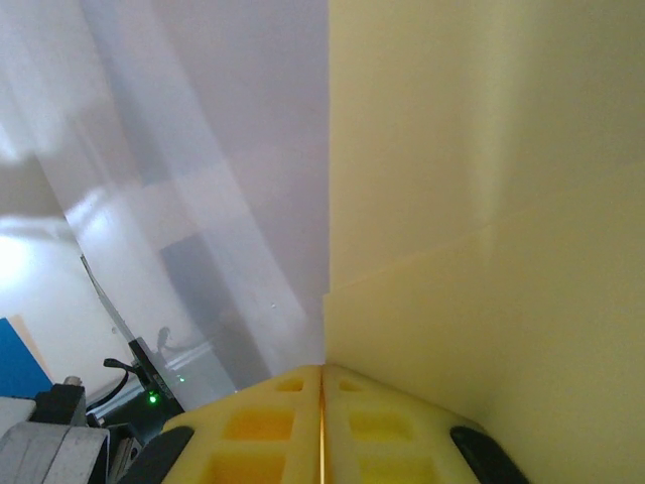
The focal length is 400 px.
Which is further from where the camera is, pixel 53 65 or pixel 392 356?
pixel 53 65

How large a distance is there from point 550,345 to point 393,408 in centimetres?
3.2

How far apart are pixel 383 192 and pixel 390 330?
0.03 metres

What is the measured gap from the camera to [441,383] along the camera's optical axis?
6.8 centimetres

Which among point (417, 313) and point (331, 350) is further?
point (331, 350)

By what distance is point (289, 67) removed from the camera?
0.201ft

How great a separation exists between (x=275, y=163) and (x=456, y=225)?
3.8 cm

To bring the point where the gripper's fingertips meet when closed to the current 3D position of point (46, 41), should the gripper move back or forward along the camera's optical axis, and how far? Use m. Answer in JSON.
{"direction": "forward", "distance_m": 0.095}

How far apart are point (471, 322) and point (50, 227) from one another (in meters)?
0.67

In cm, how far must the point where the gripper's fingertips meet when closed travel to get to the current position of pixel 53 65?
21.3

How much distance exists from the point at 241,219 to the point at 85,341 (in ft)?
2.41

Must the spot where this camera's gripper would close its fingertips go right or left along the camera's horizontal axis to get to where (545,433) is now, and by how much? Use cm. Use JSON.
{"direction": "right", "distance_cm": 3.0}

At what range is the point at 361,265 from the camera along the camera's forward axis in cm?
7.1

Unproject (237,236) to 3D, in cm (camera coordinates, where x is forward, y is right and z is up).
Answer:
(10.6, -2.2, 0.2)

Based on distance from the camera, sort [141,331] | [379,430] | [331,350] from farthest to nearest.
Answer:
[141,331] > [331,350] > [379,430]

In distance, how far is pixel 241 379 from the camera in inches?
6.86

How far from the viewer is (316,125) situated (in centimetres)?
6.2

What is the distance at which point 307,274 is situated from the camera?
0.281 feet

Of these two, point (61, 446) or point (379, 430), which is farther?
point (61, 446)

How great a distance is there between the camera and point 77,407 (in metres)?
0.11

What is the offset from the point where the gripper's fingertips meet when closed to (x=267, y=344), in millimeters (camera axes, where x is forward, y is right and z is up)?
(33, -18, 1)

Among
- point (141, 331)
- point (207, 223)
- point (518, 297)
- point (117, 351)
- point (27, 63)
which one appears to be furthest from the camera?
point (117, 351)

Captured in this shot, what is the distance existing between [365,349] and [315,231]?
0.03 meters

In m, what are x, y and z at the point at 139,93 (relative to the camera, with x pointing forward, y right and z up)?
(0.120, -0.055, 0.045)

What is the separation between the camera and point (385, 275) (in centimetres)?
6.7

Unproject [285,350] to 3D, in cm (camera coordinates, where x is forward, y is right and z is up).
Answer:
(11.6, -1.0, -3.2)

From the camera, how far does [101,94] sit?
6.07 inches
